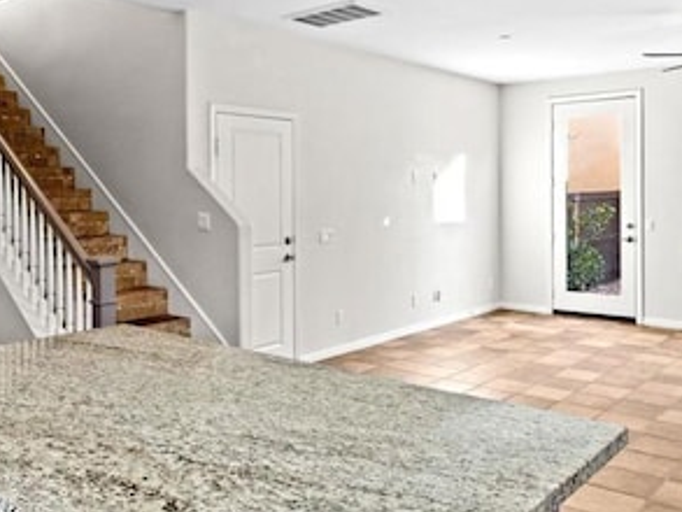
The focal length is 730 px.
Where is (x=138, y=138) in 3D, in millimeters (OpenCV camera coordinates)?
(-1522, -891, 5415)

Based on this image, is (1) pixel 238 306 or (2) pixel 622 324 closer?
(1) pixel 238 306

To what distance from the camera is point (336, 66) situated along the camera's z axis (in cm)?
619

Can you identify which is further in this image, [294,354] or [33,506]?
[294,354]

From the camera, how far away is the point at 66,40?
19.6 feet

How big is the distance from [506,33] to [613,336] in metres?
3.21

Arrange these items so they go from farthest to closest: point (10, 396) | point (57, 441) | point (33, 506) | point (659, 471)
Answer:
1. point (659, 471)
2. point (10, 396)
3. point (57, 441)
4. point (33, 506)

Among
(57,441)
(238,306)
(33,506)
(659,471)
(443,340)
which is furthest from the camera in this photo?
(443,340)

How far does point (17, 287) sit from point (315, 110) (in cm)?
268

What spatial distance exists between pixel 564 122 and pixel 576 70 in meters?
0.75

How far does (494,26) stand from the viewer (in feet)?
18.2

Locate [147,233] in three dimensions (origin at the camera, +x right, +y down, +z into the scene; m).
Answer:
(-1.46, -0.18, 5.50)

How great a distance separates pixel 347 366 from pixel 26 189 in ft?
9.17

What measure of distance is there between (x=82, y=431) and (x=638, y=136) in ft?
23.6

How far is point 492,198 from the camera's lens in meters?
8.57

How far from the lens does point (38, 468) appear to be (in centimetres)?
148

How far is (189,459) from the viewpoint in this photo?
1.55m

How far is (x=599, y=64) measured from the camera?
23.5 ft

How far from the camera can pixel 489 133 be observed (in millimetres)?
8407

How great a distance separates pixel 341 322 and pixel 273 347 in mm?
879

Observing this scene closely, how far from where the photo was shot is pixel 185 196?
5.17 m

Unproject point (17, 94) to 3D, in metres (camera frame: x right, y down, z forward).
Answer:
(-2.99, -1.50, 6.60)

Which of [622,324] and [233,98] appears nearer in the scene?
[233,98]
